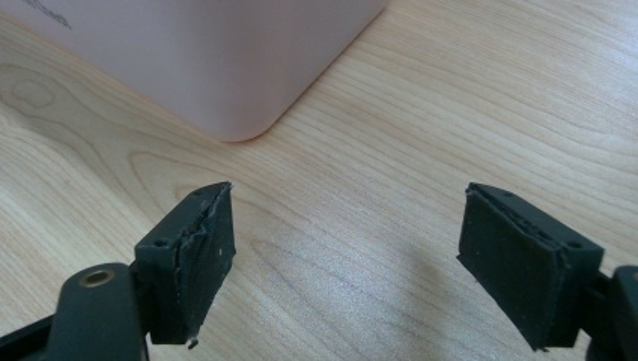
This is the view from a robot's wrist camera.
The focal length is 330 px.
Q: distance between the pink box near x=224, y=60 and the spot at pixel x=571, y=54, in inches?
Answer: 7.2in
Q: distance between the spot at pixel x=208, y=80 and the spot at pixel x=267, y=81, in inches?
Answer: 0.9in
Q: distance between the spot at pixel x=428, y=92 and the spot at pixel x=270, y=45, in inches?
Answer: 3.3in
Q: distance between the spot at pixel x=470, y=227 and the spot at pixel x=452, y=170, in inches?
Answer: 2.2in
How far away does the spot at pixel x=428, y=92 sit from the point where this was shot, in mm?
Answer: 162mm
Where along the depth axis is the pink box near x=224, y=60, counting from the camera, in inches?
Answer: 4.3in
